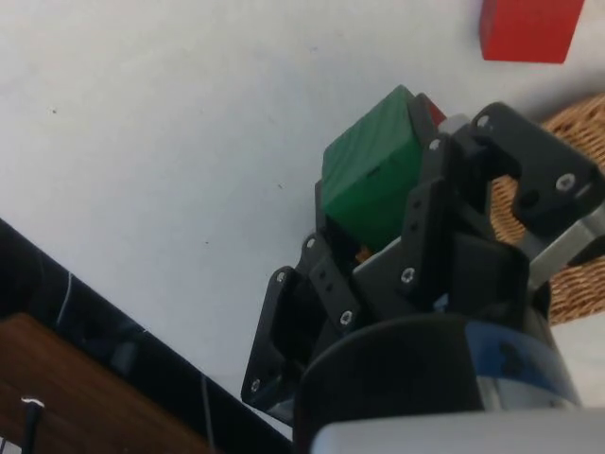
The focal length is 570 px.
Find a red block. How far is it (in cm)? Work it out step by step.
Position in the image: (528, 28)
Opposite edges: (478, 32), (574, 32)
Apparent span = 574 - 478 = 96 px
Actual span ≈ 5.8 cm
Distance from the camera = focal length * actual span / apparent span = 570 * 5.8 / 96 = 34.4 cm
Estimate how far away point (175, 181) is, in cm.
53.5
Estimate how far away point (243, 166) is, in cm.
51.1
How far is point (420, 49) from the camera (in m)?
0.413
